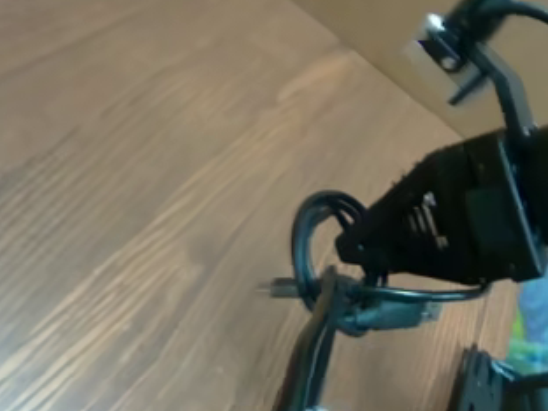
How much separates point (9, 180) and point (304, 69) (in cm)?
47.2

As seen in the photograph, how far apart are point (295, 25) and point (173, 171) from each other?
41.2cm

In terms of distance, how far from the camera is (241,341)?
530 mm

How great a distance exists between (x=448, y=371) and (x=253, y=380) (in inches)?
9.71

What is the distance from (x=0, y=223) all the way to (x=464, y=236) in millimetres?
398

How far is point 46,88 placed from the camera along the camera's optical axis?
2.000ft

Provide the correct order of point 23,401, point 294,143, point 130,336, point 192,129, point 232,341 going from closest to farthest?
point 23,401, point 130,336, point 232,341, point 192,129, point 294,143

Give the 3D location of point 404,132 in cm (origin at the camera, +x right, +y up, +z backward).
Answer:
(20.2, 11.1, -88.2)

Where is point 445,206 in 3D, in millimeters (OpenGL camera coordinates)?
(79, -1, -263)

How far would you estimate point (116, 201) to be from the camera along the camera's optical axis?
1.847 feet

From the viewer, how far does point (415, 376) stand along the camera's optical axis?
60.1 centimetres

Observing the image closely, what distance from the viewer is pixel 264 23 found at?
34.57 inches

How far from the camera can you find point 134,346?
481mm

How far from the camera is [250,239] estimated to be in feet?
2.001

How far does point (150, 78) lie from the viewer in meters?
0.692

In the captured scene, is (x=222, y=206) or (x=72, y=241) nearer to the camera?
(x=72, y=241)

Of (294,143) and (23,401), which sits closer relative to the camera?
(23,401)

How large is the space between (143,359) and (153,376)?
0.017 metres

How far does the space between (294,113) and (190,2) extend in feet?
0.720

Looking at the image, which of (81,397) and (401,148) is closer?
(81,397)

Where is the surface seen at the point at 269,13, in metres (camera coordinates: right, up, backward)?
(-0.006, 0.297, -0.907)

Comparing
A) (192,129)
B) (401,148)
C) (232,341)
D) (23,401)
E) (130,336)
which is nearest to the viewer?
(23,401)

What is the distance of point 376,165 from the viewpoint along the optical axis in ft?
2.607
